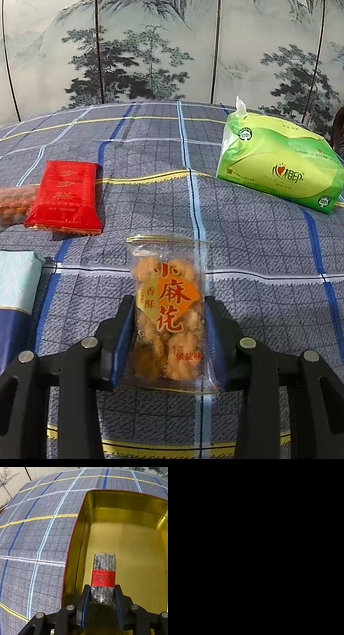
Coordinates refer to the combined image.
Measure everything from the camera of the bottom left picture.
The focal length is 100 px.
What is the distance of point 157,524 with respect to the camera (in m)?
0.168

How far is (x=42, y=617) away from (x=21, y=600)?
124mm

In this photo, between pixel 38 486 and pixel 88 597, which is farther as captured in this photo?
pixel 38 486

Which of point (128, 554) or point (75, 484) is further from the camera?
point (75, 484)

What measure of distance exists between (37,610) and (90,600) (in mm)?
103

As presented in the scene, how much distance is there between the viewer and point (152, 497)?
5.67 inches

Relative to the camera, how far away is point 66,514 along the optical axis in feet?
0.710

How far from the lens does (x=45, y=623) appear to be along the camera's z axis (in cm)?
6.2

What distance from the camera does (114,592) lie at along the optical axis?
10.0cm

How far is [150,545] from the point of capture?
0.496 feet

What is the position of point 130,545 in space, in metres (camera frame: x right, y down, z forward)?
(0.076, -0.011, 0.158)

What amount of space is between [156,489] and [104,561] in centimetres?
32.2

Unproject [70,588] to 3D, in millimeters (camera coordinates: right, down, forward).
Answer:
(-17, 42, 114)

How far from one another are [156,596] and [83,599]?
11.2 cm

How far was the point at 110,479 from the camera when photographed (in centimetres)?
27.4

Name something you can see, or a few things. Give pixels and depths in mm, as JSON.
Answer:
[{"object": "dark seaweed-like snack pack", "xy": [104, 575], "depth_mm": 107}, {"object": "worktop", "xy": [23, 541], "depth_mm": 208}]

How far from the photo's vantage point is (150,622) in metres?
0.050

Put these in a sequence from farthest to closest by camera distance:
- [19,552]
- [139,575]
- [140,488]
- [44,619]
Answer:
[140,488], [19,552], [139,575], [44,619]
